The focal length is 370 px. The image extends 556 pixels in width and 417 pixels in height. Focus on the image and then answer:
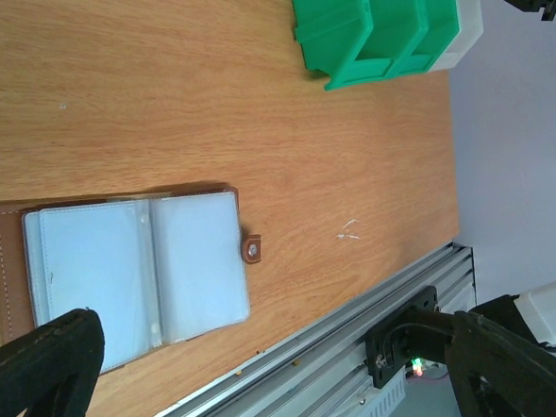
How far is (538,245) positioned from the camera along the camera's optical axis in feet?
2.120

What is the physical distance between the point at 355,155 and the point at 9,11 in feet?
1.096

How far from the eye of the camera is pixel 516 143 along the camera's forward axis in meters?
0.631

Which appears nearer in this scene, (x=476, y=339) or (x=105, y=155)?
(x=476, y=339)

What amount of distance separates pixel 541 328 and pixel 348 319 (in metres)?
0.196

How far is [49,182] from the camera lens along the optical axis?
19.9 cm

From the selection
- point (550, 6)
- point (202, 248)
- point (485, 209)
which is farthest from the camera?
point (485, 209)

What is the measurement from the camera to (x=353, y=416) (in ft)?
1.333

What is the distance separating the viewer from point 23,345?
0.072m

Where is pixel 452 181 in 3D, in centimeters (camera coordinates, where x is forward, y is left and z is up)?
(66.2, -31.2, 4.8)

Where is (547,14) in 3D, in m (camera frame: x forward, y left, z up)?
(0.461, -0.338, 0.244)

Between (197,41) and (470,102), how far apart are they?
568 mm

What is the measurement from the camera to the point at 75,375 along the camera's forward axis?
8.3 centimetres

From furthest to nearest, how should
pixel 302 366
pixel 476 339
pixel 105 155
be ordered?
pixel 302 366
pixel 105 155
pixel 476 339

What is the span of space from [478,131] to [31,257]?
701 mm

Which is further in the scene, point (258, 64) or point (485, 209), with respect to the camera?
point (485, 209)

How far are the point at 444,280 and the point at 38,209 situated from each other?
599mm

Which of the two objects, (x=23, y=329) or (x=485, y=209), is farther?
(x=485, y=209)

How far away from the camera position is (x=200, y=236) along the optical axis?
25.0cm

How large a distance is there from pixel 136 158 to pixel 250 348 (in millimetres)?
177

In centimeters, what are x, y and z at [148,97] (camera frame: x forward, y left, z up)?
(24.1, 8.6, 7.4)

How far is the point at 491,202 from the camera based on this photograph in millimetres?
676

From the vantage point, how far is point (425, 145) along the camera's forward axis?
575 millimetres
